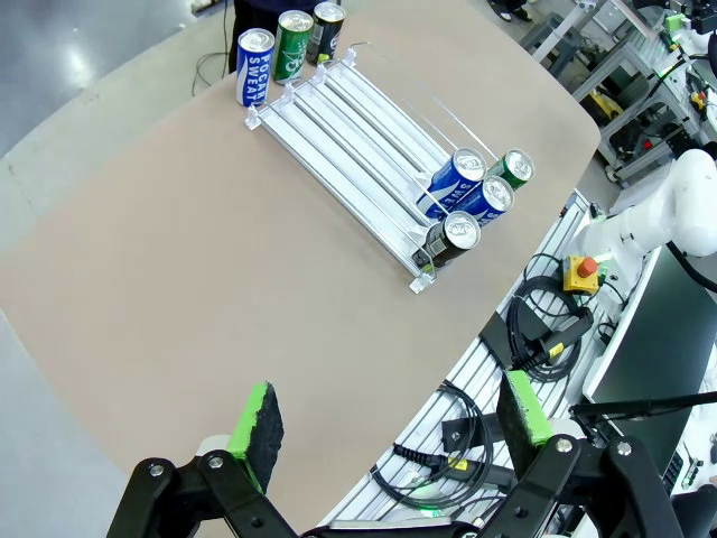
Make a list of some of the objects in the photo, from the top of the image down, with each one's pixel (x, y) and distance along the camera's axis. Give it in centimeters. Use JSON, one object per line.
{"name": "black soda can", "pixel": [329, 17], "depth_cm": 56.7}
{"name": "green soda can", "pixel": [294, 31], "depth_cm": 52.3}
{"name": "blue soda can", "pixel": [255, 47], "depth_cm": 49.5}
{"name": "blue soda can", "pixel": [466, 166], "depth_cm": 51.2}
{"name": "green soda can", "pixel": [515, 167], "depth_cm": 53.7}
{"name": "blue soda can", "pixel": [494, 196], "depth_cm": 51.1}
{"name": "black soda can", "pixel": [448, 239], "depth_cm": 49.6}

